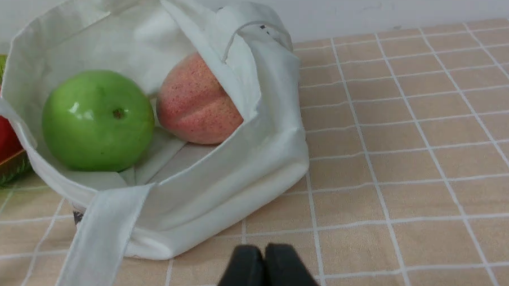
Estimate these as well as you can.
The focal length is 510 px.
Grasp planning: width of the glossy green apple @ [97, 108]?
A: 10.8in
B: 5.8in
C: 19.8in
D: 3.2in
Answer: D
